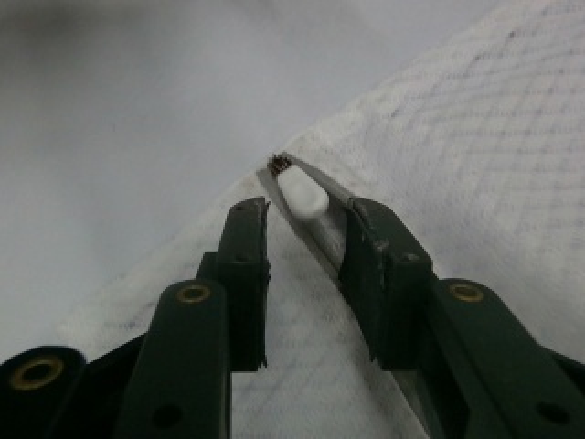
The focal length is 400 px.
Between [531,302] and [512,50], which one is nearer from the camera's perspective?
[531,302]

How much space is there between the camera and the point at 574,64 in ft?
0.397

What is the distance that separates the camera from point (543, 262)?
0.338ft

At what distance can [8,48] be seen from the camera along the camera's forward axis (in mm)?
193

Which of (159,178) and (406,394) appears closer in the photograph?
(406,394)

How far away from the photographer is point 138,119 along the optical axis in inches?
6.13

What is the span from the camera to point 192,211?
0.444ft

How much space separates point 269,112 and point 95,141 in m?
0.072

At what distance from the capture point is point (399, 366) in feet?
0.250

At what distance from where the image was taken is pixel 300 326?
11.4cm

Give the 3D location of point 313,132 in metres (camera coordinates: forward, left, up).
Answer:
(0.136, -0.007, 0.030)

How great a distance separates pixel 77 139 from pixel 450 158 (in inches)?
5.59

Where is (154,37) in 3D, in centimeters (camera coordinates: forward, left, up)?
(17.0, 6.0, 7.9)

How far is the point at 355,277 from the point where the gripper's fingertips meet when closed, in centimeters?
2.6

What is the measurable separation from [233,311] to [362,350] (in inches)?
1.94

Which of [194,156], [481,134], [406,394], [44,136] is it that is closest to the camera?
[406,394]

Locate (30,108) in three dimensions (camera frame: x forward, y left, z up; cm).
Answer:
(17.4, 11.7, 4.9)

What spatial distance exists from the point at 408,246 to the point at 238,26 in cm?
12.8

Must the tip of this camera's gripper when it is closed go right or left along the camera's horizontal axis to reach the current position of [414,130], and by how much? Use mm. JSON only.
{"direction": "right", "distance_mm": 32}

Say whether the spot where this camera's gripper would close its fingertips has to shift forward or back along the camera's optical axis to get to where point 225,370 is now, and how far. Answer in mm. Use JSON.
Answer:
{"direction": "back", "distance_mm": 59}

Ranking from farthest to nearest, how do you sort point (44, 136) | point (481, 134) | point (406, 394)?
point (44, 136) > point (481, 134) > point (406, 394)

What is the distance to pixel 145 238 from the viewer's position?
0.446ft

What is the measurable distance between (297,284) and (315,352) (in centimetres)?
2.0

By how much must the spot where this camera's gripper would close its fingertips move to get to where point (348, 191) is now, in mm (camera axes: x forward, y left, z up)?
(1, -9, 14)

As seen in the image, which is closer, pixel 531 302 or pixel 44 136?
pixel 531 302

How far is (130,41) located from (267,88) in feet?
0.242

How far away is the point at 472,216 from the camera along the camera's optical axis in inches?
4.40
